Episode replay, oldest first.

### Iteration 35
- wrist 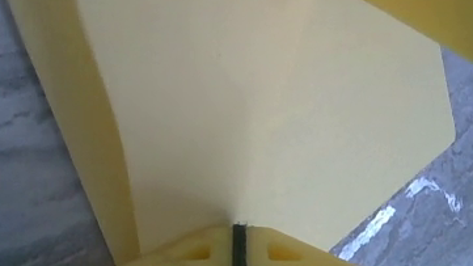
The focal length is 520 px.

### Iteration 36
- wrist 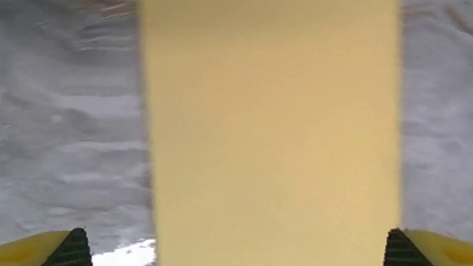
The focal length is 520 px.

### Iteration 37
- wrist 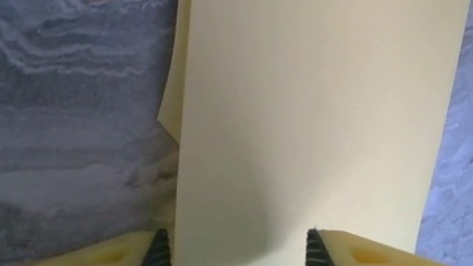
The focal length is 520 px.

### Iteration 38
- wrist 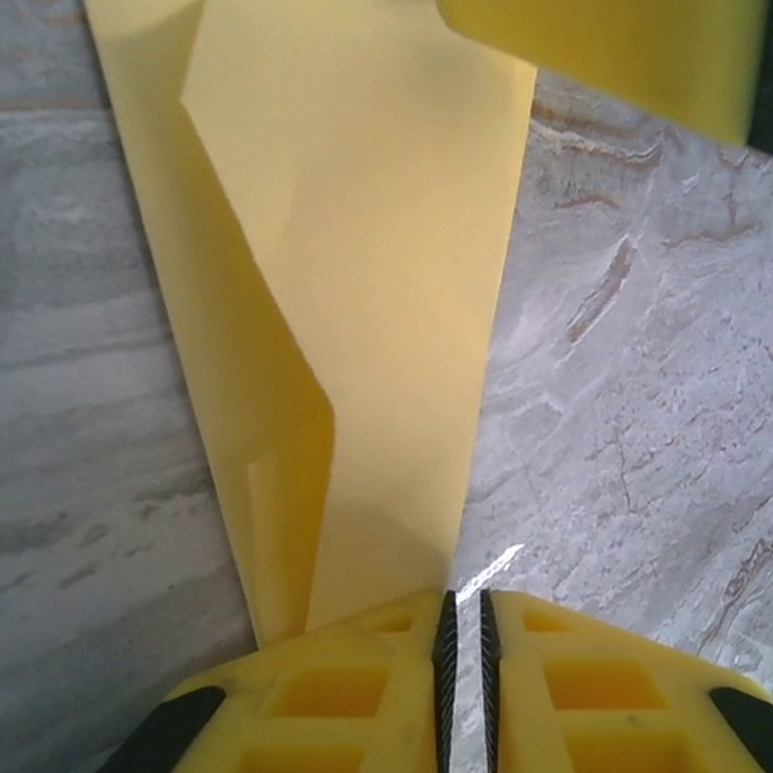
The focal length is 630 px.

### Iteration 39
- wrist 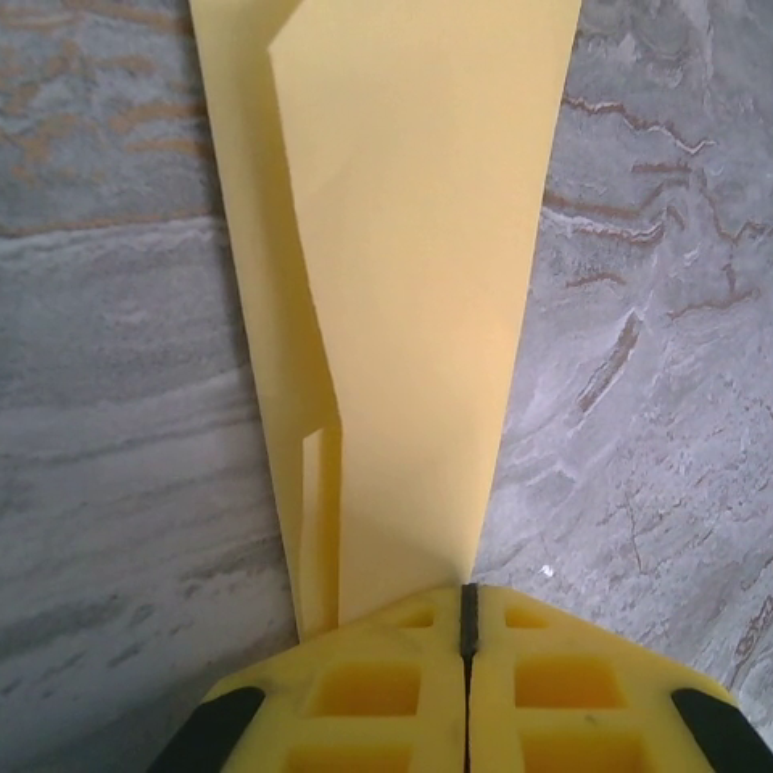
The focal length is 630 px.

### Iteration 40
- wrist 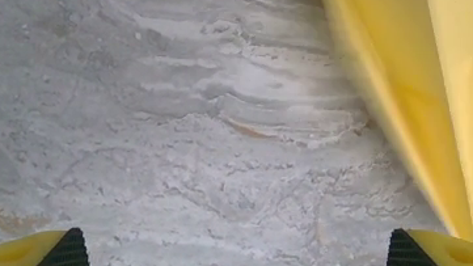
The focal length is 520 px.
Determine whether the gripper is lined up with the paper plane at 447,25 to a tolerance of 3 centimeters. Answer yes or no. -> no
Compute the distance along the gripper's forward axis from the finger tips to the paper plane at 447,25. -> Looks like 11.6 centimeters.
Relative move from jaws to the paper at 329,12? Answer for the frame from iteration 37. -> It needs 1.9 centimeters to the right, 3.6 centimeters up and 3.2 centimeters forward.
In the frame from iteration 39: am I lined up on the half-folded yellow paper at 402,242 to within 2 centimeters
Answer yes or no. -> no
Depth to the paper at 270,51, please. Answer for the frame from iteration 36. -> Approximately 18.4 centimeters.
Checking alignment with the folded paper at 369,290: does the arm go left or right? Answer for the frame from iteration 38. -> I'm going with left.
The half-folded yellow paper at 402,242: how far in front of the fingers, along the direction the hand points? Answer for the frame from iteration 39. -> Approximately 0.9 centimeters.
